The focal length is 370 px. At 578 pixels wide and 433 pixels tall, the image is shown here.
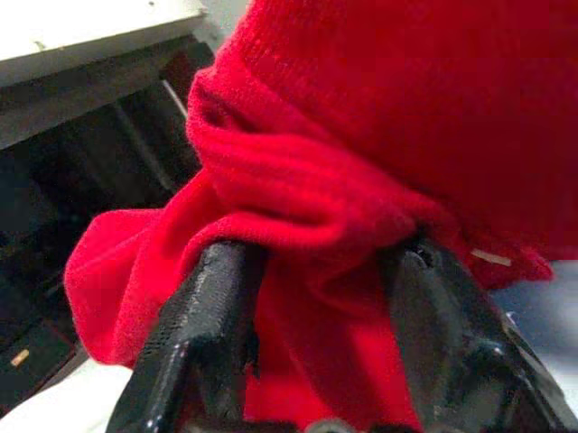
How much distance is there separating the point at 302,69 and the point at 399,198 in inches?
1.36

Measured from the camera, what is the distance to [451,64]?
0.231 ft

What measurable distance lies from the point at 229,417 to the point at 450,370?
0.038 m

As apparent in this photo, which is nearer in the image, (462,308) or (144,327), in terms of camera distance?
(462,308)

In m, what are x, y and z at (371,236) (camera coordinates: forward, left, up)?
(0.074, -0.016, -0.004)

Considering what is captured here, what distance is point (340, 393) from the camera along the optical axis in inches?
4.23

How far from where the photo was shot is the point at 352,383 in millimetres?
106

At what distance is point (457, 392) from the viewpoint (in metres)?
0.061

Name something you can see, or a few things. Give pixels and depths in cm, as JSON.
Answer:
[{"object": "red shirt", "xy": [307, 225], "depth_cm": 7.5}]

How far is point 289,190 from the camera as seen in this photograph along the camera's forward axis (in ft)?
0.247

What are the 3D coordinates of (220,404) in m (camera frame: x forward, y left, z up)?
(0.064, 0.012, -0.033)

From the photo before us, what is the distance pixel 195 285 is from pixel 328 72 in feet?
0.173

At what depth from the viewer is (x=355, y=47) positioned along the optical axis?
0.077 metres

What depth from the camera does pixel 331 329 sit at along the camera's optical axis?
10.2 centimetres

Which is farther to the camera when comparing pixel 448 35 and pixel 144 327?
pixel 144 327

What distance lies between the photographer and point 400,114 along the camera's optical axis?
0.078 metres
